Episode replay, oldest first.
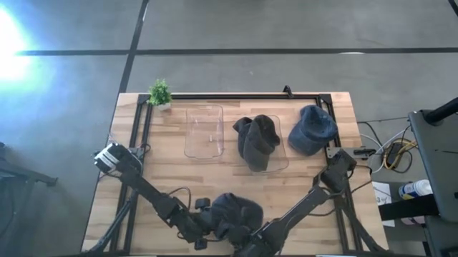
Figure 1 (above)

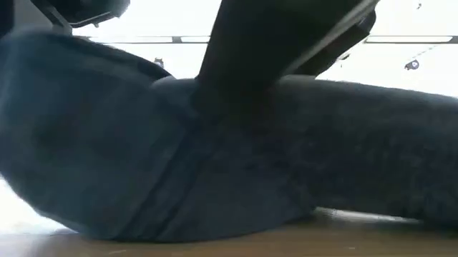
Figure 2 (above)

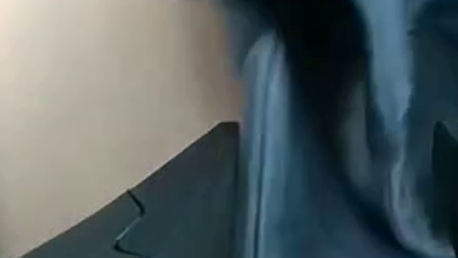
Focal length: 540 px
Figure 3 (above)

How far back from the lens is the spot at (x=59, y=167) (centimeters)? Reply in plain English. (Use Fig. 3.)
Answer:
The camera depth at the spot at (x=59, y=167) is 15.7 centimeters.
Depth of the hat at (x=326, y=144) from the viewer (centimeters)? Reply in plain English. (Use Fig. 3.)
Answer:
Along the camera's viewing axis, the hat at (x=326, y=144) is 12.7 centimeters out.
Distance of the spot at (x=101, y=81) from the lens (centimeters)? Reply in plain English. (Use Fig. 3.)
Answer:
The spot at (x=101, y=81) is at a depth of 16.1 centimeters.
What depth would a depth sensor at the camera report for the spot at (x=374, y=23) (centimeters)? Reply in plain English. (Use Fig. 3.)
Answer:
From where the picture was taken, the spot at (x=374, y=23) is about 11.2 centimeters away.
